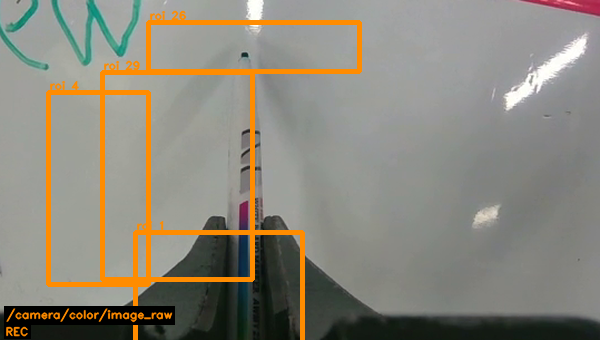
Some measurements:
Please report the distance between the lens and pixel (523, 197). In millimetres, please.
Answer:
206 millimetres
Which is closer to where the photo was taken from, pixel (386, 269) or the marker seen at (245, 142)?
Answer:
the marker seen at (245, 142)
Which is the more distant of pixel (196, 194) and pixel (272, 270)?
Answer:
pixel (196, 194)
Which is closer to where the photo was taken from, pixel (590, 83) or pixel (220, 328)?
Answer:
pixel (220, 328)
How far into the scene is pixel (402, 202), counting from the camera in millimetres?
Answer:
216 millimetres
